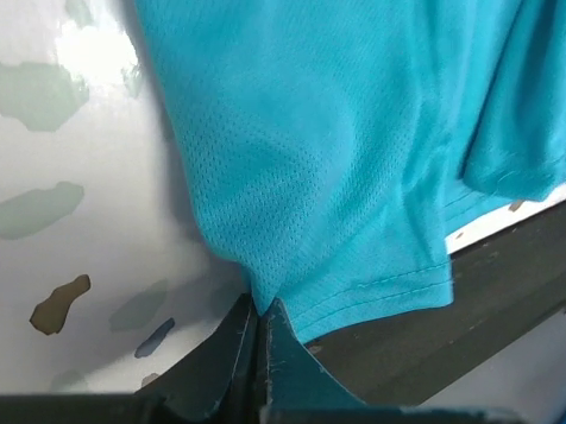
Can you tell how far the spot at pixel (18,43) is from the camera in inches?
3.5 inches.
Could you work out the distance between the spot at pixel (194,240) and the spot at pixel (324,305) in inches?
2.2 inches.
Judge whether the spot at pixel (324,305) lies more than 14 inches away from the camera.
No.
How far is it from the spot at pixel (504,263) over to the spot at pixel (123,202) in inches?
8.8 inches.
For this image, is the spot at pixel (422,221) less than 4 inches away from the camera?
No.
